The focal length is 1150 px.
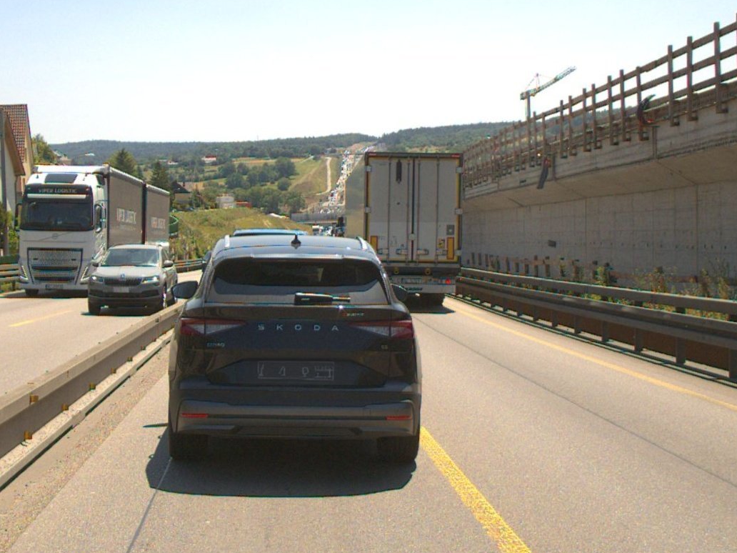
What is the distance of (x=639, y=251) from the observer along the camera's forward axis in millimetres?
32702

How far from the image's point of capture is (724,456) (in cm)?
908

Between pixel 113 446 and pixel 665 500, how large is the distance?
4.11m

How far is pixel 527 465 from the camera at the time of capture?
332 inches

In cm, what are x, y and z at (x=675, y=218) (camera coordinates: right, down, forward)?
(768, -139, 2968)

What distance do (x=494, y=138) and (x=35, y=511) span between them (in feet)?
137

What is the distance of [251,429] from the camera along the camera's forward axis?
7328mm

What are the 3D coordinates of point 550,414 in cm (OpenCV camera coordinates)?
(172, 124, 1116)

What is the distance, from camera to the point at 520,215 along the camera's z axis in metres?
48.7

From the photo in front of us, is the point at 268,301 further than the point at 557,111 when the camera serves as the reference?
No

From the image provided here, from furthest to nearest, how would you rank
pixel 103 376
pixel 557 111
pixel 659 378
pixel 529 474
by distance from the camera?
1. pixel 557 111
2. pixel 659 378
3. pixel 103 376
4. pixel 529 474

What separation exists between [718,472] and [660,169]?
2111 centimetres

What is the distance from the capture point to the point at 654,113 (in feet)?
91.0

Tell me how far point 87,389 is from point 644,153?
66.9ft

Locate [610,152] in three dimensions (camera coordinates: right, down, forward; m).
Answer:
(6.45, -3.18, 31.52)

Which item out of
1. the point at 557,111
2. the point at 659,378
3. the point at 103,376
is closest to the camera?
the point at 103,376

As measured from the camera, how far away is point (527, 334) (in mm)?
21905

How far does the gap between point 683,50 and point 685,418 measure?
15958 mm

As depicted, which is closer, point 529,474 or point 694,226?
point 529,474

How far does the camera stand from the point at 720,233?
2671 cm

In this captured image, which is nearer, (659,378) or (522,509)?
(522,509)

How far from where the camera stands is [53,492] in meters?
7.22

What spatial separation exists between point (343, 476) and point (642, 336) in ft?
47.9
